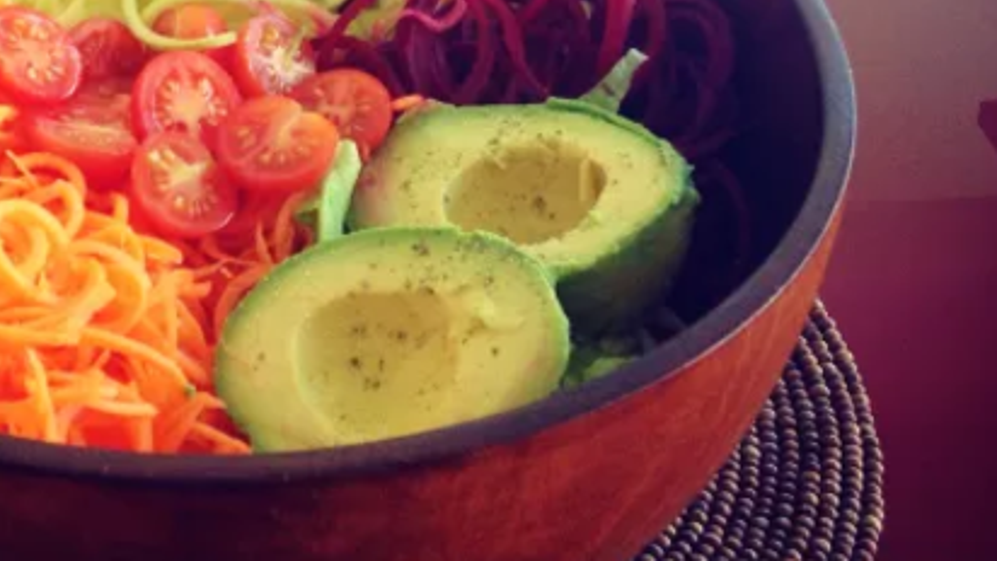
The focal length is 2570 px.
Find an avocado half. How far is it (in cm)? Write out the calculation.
Location: (545, 197)
Edge pixels: (378, 148), (690, 240)
Size in the image = √((690 - 378)² + (240 - 148)²) = 325 px
True size ≈ 7.4 cm
Depth = focal length × true size / size in the image = 2570 × 7.4 / 325 = 58.5 cm
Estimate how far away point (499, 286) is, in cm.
53.2
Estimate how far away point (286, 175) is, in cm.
58.4
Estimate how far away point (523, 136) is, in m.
0.589
